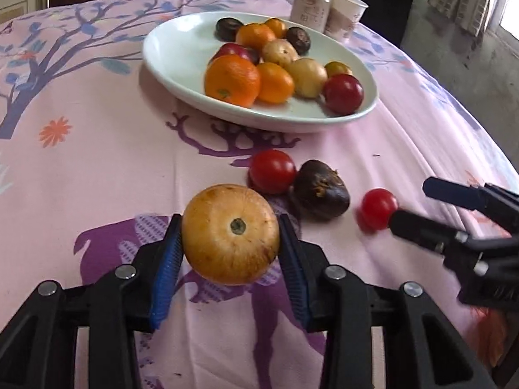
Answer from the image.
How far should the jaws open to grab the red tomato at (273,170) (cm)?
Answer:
About 3.0 centimeters, judging by the image.
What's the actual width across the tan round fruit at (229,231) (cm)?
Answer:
That'd be about 3.9 centimeters.
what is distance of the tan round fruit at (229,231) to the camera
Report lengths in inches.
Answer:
The tan round fruit at (229,231) sits about 4.0 inches away.
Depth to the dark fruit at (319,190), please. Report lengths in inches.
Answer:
Maybe 6.0 inches.
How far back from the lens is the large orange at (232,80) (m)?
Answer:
Its depth is about 0.196 meters.
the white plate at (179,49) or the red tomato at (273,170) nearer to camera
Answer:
Pretty sure it's the red tomato.
